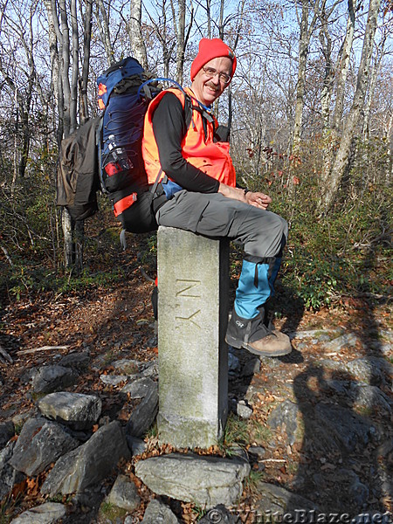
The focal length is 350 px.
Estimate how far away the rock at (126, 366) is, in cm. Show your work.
Edges: (112, 365), (140, 368)
True size ≈ 33.6 cm
Size in the image = √((140 - 112)² + (368 - 365)²) = 28 px
Depth = focal length · true size / size in the image = 350 · 33.6 / 28 = 420.0 cm
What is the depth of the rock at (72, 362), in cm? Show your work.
Edges: (58, 363), (90, 357)
True size ≈ 40.0 cm
Size in the image = √((90 - 58)² + (363 - 357)²) = 33 px
Depth = focal length · true size / size in the image = 350 · 40.0 / 33 = 424.2 cm
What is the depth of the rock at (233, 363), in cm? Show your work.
Edges: (230, 351), (231, 375)
True size ≈ 25.8 cm
Size in the image = √((231 - 230)² + (375 - 351)²) = 24 px
Depth = focal length · true size / size in the image = 350 · 25.8 / 24 = 376.2 cm
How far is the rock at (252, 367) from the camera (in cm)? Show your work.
Edges: (242, 368), (260, 368)
True size ≈ 19.5 cm
Size in the image = 260 - 242 = 18 px
Depth = focal length · true size / size in the image = 350 · 19.5 / 18 = 379.2 cm
